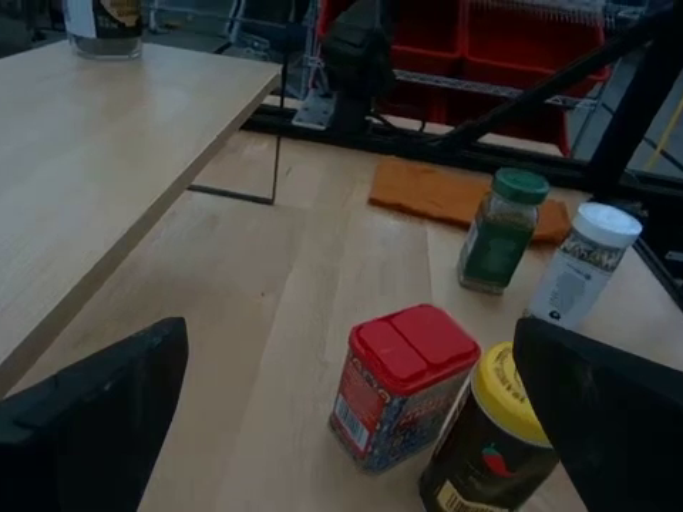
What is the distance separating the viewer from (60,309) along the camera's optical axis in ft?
0.479

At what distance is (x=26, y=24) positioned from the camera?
11.411ft

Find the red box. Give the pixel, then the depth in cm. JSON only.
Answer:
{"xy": [401, 384], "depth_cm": 22.8}

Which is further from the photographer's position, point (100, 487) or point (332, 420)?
point (332, 420)

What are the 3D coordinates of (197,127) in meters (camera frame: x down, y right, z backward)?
(-0.080, -0.089, -0.280)

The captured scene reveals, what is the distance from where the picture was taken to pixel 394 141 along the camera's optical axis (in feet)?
2.213

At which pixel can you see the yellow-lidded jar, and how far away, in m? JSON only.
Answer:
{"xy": [488, 441], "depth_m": 0.205}

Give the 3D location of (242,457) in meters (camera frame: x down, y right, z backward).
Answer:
(0.118, -0.058, -0.265)

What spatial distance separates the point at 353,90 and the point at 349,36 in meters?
0.071

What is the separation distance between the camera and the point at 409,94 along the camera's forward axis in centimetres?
201.5

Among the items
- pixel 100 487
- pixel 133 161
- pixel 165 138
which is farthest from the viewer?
pixel 165 138

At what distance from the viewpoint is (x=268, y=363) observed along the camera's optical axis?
326mm

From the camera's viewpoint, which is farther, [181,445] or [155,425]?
[181,445]

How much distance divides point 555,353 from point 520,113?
24.60 inches

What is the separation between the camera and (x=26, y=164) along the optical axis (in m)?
0.212

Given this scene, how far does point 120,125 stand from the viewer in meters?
0.264

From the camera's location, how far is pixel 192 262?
0.407 meters

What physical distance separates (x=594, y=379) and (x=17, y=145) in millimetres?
268

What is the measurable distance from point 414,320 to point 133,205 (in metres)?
0.158
